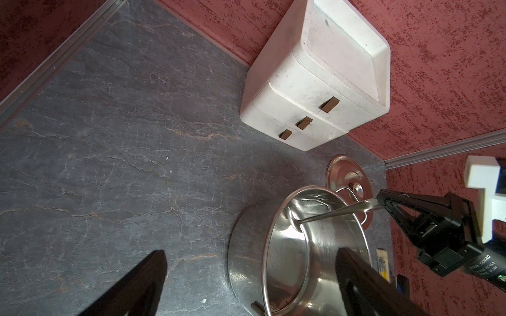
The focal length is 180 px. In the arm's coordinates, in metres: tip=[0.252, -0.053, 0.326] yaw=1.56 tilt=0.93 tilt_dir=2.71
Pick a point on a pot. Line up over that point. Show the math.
Pot: pixel (246, 260)
Spot straight below the gripper: (174, 235)
Offset right in the picture ≈ 0.111 m
Offset up in the picture ≈ -0.038 m
Picture right, in the arm's axes = (cos(yaw), sin(yaw)) = (cos(1.56), sin(1.56)) = (0.011, 1.000)
Picture up, in the arm's axes = (-sin(yaw), cos(yaw)) = (-1.000, 0.011)
Move = offset right × picture right + offset up × picture up = 0.111 × (0.011, 1.000) + (-0.038) × (-1.000, 0.011) = (0.039, 0.111) m
Target = tip + move = (0.252, -0.053) + (0.039, 0.111) = (0.291, 0.058) m
Length of the move = √(0.039² + 0.111²) = 0.118 m
Lined up before the move (within 0.02 m)? 0.118 ≥ 0.02, so no
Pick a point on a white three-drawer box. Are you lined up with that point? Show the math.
White three-drawer box: pixel (315, 90)
Spot straight below the gripper: (174, 235)
Offset right in the picture ≈ 0.210 m
Offset up in the picture ≈ 0.262 m
Picture right, in the arm's axes = (cos(yaw), sin(yaw)) = (cos(1.56), sin(1.56)) = (0.011, 1.000)
Picture up, in the arm's axes = (-sin(yaw), cos(yaw)) = (-1.000, 0.011)
Move = offset right × picture right + offset up × picture up = 0.210 × (0.011, 1.000) + 0.262 × (-1.000, 0.011) = (-0.260, 0.213) m
Target = tip + move = (0.252, -0.053) + (-0.260, 0.213) = (-0.008, 0.160) m
Length of the move = √((-0.260)² + 0.213²) = 0.336 m
Lined up (within 0.02 m)? 0.336 ≥ 0.02, so no
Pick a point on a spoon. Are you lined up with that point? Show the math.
Spoon: pixel (336, 212)
Spot straight below the gripper: (174, 235)
Offset right in the picture ≈ 0.289 m
Offset up in the picture ≈ 0.040 m
Picture right, in the arm's axes = (cos(yaw), sin(yaw)) = (cos(1.56), sin(1.56)) = (0.011, 1.000)
Picture up, in the arm's axes = (-sin(yaw), cos(yaw)) = (-1.000, 0.011)
Move = offset right × picture right + offset up × picture up = 0.289 × (0.011, 1.000) + 0.040 × (-1.000, 0.011) = (-0.037, 0.289) m
Target = tip + move = (0.252, -0.053) + (-0.037, 0.289) = (0.215, 0.236) m
Length of the move = √((-0.037)² + 0.289²) = 0.291 m
Lined up (within 0.02 m)? 0.291 ≥ 0.02, so no
